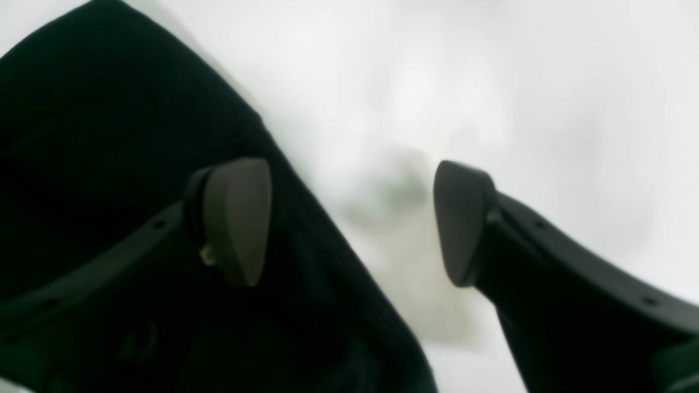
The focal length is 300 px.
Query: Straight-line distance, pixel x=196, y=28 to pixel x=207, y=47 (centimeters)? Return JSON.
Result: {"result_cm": 1.3}
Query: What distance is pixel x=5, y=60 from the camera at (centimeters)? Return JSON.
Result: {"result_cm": 12.7}
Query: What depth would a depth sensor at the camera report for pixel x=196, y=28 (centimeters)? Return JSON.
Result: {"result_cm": 16.6}
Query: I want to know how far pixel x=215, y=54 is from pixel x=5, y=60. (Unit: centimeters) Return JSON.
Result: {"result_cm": 8.8}
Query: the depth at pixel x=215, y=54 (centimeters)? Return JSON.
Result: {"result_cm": 16.5}
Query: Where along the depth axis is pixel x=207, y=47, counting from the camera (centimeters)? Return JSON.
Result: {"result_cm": 16.6}
